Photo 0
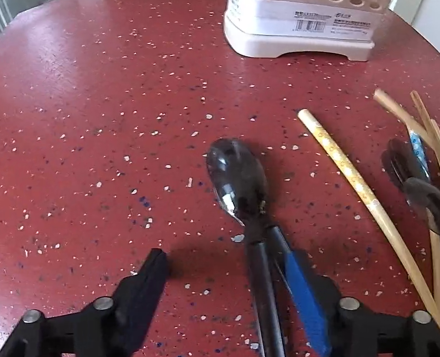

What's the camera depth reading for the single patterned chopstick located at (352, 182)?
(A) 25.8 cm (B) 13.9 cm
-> B
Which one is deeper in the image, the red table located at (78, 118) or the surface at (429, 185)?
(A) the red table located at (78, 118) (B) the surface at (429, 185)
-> A
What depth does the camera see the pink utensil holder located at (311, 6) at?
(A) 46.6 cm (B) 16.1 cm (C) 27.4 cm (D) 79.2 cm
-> B
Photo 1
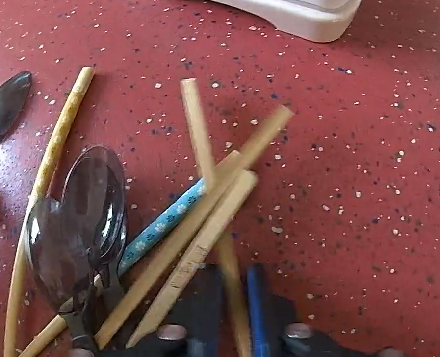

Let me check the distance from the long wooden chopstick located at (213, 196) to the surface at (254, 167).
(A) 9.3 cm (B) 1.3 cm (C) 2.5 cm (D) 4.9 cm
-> C
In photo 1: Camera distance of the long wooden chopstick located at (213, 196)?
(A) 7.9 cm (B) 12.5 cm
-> B
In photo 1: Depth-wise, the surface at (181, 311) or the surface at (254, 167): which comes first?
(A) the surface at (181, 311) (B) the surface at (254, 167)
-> A
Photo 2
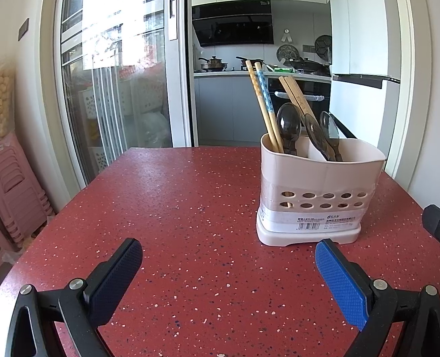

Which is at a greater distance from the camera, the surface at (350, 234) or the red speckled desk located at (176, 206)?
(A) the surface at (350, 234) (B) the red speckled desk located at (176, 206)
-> B
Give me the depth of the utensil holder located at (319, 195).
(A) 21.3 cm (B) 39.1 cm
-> A
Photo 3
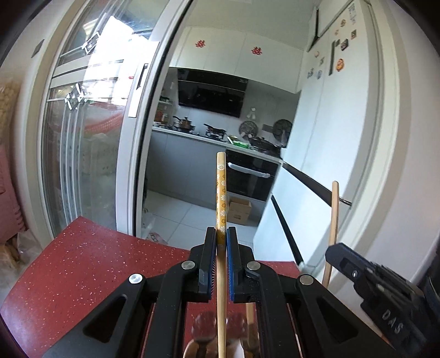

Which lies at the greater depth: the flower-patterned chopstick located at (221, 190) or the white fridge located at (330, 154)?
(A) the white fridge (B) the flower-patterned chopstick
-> A
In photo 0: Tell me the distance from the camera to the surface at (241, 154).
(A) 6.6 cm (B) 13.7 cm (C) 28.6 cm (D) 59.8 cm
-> B
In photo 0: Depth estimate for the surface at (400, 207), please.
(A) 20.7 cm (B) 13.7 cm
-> B
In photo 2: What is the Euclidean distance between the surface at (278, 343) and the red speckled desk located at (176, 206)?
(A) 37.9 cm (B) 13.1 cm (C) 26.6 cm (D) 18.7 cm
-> C
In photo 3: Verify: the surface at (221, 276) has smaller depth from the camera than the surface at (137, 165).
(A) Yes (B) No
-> A
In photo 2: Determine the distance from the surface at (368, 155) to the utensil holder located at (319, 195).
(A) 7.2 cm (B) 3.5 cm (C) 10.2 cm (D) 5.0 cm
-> C
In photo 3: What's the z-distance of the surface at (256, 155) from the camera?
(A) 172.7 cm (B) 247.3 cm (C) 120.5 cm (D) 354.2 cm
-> A
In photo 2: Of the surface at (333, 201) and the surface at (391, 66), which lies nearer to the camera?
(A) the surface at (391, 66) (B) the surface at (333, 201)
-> B
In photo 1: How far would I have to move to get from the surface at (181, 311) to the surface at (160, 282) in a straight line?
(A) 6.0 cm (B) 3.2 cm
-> B
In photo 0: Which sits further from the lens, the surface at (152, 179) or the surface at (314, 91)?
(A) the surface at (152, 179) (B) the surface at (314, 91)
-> B
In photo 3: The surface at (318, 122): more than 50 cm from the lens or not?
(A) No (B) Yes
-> B
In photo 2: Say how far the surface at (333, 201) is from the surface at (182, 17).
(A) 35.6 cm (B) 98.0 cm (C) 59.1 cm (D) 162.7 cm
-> C
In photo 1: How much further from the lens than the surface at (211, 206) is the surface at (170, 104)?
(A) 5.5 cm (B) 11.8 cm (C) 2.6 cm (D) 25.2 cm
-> C
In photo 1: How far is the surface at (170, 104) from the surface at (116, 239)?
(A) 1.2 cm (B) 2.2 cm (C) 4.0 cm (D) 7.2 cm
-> D
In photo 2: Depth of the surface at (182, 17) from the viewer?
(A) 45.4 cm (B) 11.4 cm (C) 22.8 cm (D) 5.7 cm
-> A
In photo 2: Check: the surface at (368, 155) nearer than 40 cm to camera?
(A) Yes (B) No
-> A
